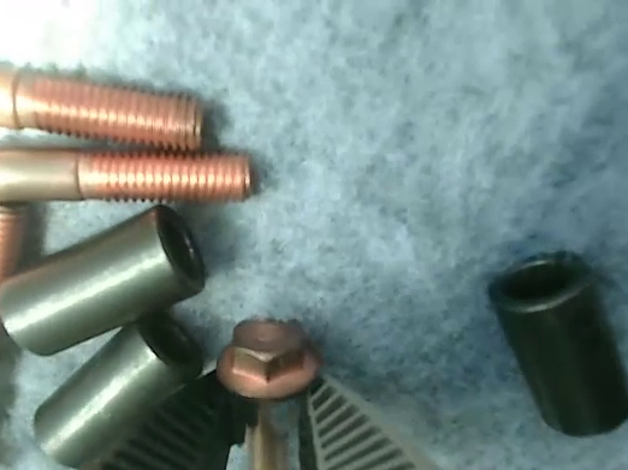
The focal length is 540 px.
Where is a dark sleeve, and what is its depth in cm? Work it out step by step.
Location: (560, 340)
Opposite edges: (531, 258), (598, 433)
Span in the image = sqrt((598 - 531)**2 + (433 - 258)**2) = 187 px
Actual span ~ 3.8 cm
Depth = focal length * actual span / span in the image = 540 * 3.8 / 187 = 11.0 cm
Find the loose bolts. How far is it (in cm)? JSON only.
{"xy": [107, 174], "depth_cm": 9.9}
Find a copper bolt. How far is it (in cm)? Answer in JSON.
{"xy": [268, 362], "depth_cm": 10.5}
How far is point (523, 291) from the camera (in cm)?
10.9
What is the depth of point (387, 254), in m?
0.11
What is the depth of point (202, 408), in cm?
10.7
